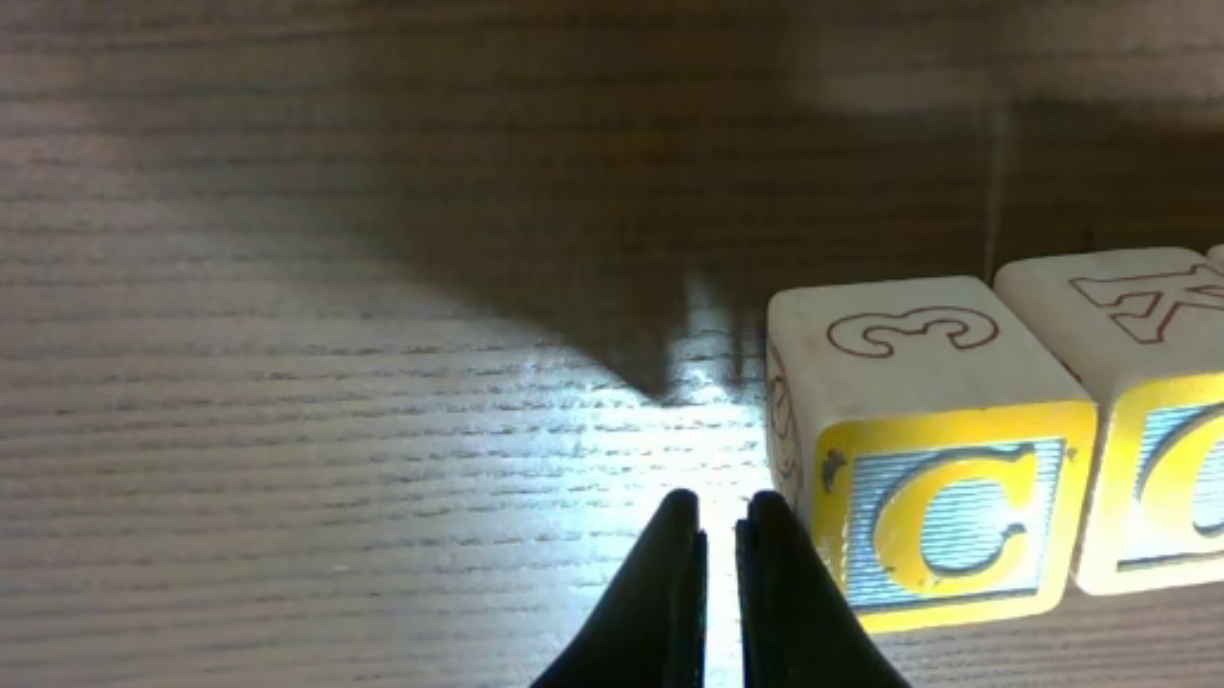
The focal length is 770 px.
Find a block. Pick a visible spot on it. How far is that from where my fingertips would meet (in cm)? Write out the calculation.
Where the fingertips would meet: at (709, 534), depth ≈ 9.5 cm
Block: at (931, 411), depth ≈ 7.7 cm
Forward = object depth - fingertip depth = 7.7 - 9.5 = -1.8 cm
Right of the fingertips ≈ 2.2 cm
Down from the fingertips ≈ -1.9 cm
Distance = √(forward² + right² + down²) = √((-1.8)² + 2.2² + (-1.9)²) = 3.4 cm
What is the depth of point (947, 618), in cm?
8.7
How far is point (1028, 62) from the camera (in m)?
0.094
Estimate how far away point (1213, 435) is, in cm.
8.1
